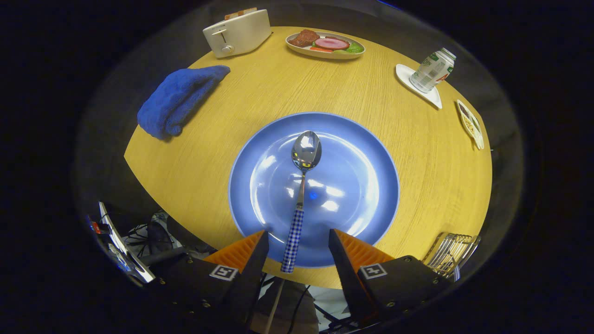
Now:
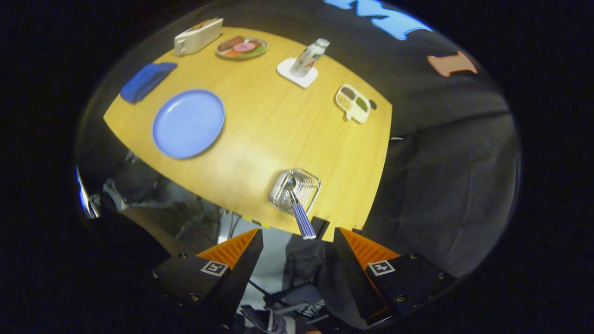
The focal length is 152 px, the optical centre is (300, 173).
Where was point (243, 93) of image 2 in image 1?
[384, 116]
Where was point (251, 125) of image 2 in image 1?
[416, 178]
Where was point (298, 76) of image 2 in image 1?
[425, 92]
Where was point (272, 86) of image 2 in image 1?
[411, 105]
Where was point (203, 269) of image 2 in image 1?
on the gripper
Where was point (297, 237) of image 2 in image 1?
hidden
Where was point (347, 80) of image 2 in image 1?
[451, 94]
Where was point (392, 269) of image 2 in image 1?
on the gripper
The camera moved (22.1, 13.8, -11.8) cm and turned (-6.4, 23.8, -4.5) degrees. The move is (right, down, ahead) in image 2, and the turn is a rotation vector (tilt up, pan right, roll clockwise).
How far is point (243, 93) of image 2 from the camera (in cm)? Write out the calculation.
In image 1: (384, 116)
Lens distortion: too large to triangulate
Estimated depth: about 35.9 cm
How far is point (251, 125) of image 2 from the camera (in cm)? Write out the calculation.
In image 1: (416, 178)
Lens distortion: too large to triangulate
Estimated depth: about 36.9 cm
